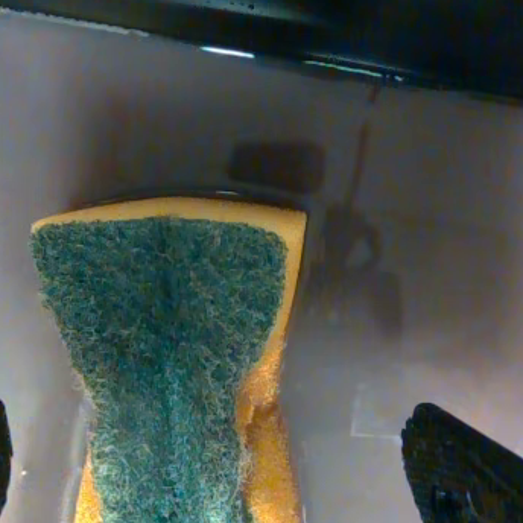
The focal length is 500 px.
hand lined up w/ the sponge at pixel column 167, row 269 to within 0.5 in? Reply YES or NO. NO
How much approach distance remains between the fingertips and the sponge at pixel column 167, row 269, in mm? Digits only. 12
